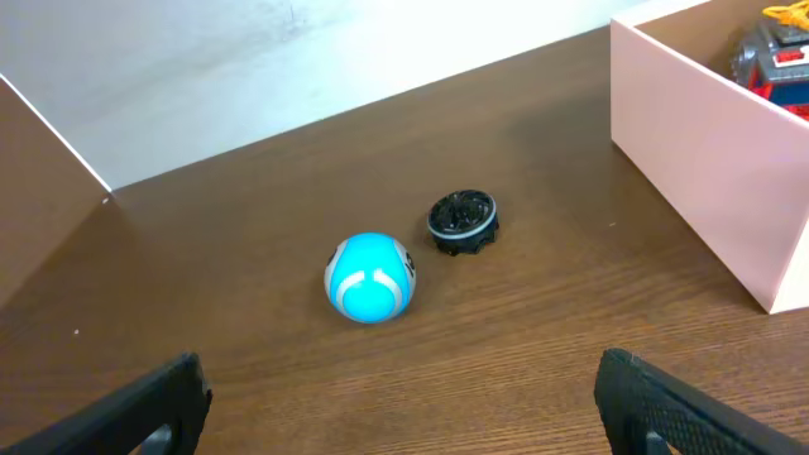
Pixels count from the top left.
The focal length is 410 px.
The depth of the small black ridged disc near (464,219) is 30.4 centimeters.
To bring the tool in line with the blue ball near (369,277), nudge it left.
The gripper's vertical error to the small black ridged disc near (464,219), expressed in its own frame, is 5.6 centimeters down.
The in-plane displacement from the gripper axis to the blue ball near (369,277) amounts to 2.1 centimeters left and 6.5 centimeters down.
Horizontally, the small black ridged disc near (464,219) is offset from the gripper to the right.
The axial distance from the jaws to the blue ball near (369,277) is 14.1 centimeters.
